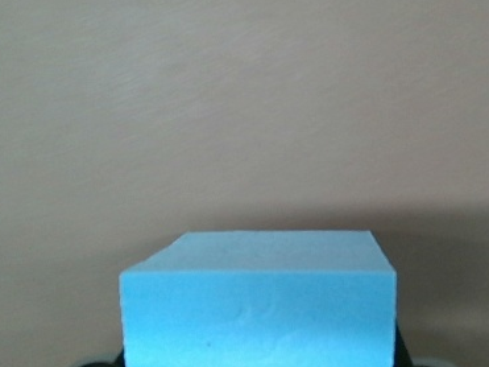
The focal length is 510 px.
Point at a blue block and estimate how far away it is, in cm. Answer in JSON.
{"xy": [258, 334], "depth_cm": 11.2}
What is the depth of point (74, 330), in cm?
17.7
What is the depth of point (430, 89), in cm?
17.5
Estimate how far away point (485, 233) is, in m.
0.174
